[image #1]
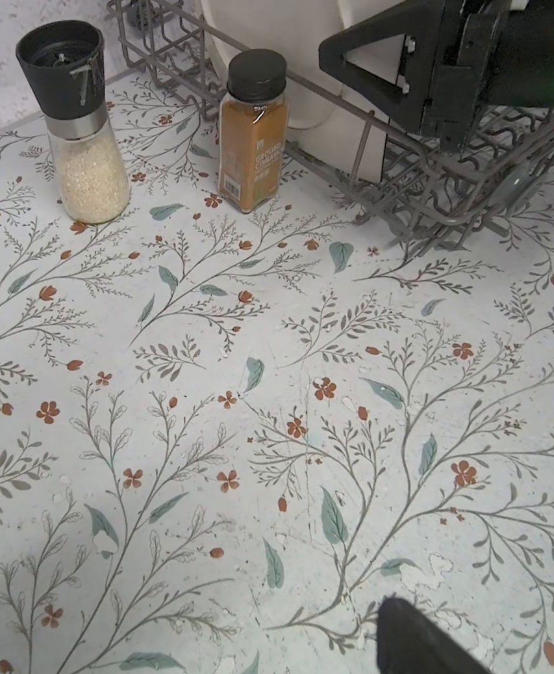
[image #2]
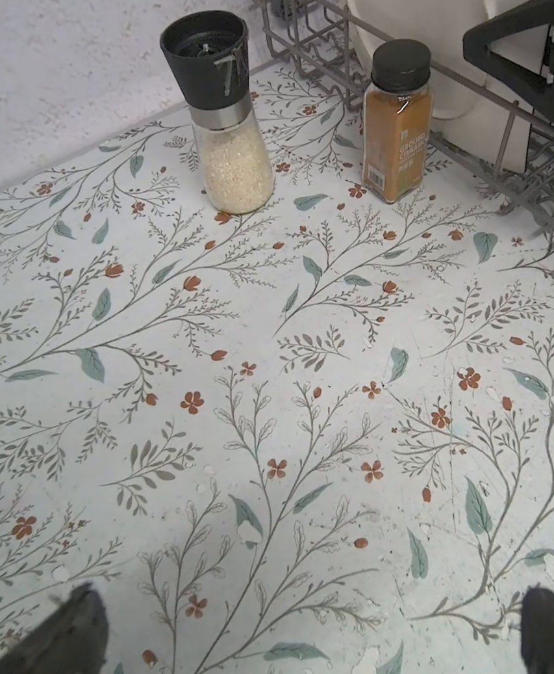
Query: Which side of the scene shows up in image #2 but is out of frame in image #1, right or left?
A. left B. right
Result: A
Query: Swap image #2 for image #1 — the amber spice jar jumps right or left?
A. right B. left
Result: B
